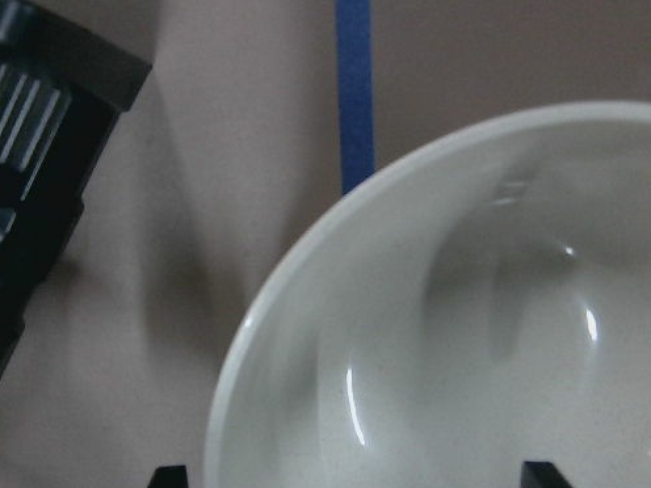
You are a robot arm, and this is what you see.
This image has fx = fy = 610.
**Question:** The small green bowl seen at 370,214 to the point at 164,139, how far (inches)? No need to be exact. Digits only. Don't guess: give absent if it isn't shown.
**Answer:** absent

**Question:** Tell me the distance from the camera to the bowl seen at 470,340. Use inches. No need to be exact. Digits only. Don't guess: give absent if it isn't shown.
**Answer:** 8

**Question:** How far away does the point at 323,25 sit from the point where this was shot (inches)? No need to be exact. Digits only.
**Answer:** 7

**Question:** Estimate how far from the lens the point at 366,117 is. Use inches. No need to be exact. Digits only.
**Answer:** 7

